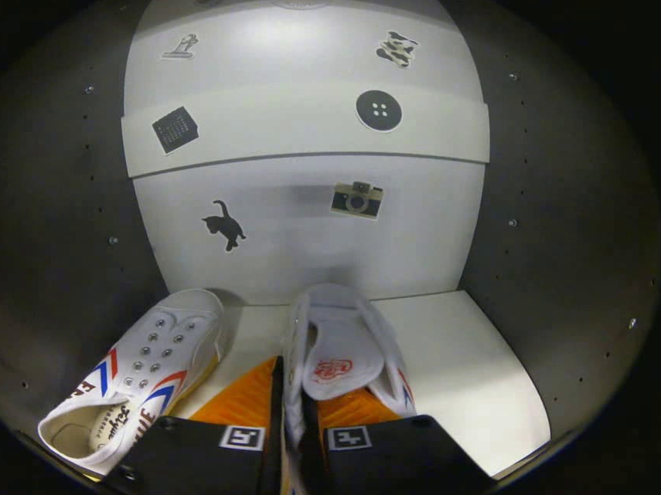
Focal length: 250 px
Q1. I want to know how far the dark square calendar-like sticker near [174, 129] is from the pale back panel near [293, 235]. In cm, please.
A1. 15.7

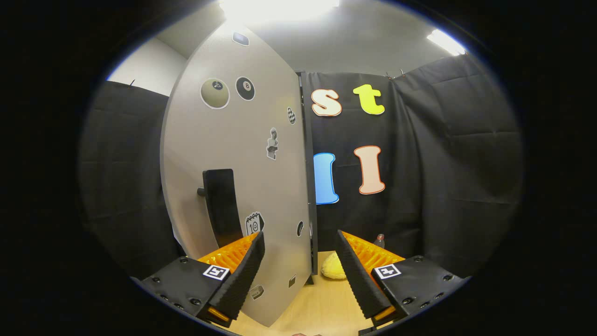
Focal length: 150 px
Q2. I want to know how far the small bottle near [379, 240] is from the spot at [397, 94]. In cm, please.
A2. 105.9

